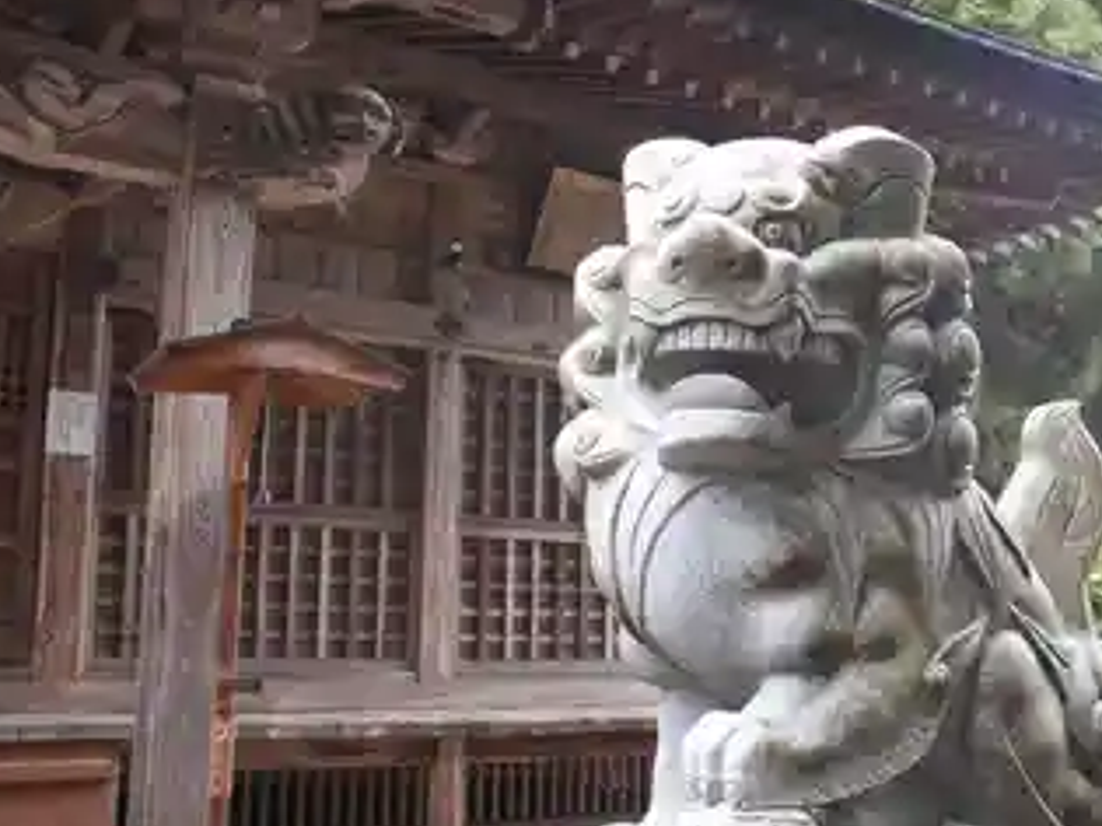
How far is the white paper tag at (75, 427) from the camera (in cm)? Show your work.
Endpoints: (71, 390), (72, 457)
Physical span ≈ 31.4 cm
Apparent span = √((72 - 71)² + (457 - 390)²) = 67 px
Focal length ≈ 1410 px
Distance from the camera = focal length × physical span / apparent span = 1410 × 31.4 / 67 = 660.8 cm
